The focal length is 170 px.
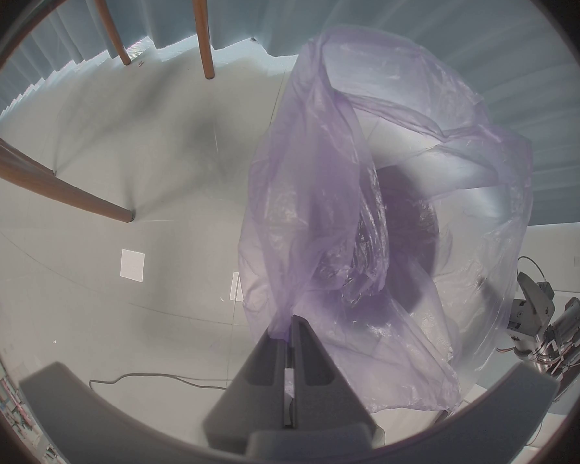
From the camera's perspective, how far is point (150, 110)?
0.286m

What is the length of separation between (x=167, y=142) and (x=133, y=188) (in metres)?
0.133

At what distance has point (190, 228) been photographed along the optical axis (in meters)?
0.330

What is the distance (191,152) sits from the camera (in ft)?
1.075

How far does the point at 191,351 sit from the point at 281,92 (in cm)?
72.7

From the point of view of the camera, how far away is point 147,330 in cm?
29.1

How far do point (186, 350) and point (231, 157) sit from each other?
48.0 centimetres

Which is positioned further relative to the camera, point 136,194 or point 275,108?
point 275,108

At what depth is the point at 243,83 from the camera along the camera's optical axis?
359mm

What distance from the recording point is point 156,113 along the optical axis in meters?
0.292

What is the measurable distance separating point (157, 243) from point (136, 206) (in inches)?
3.93

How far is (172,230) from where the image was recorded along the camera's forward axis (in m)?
0.318

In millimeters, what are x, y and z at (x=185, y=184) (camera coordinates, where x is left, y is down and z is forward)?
(229, -105, 326)

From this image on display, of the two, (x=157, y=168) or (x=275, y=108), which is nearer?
(x=157, y=168)

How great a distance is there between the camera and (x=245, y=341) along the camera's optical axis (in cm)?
35.9

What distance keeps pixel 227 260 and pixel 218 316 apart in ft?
0.443

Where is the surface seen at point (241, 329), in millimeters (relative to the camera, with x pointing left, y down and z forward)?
(114, 233, 358)

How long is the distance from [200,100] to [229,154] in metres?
0.178

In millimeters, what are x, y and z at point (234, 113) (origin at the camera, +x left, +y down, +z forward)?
(137, -295, 354)

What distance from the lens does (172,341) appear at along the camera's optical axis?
0.308 meters
